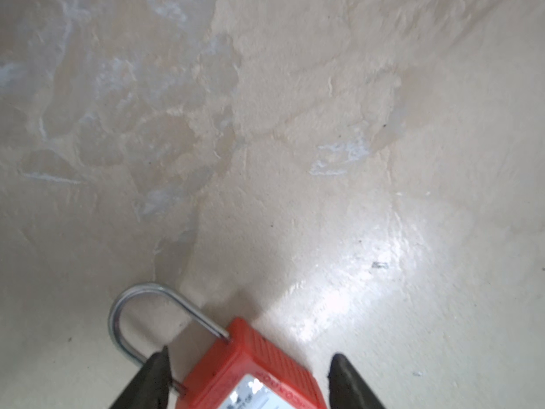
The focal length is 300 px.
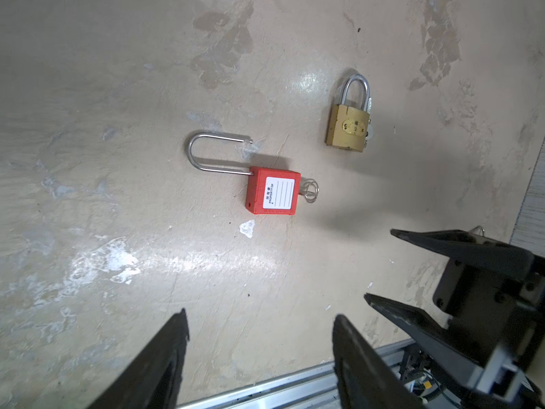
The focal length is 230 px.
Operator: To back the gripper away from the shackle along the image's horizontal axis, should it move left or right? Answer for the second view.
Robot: left
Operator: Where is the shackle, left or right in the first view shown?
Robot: left
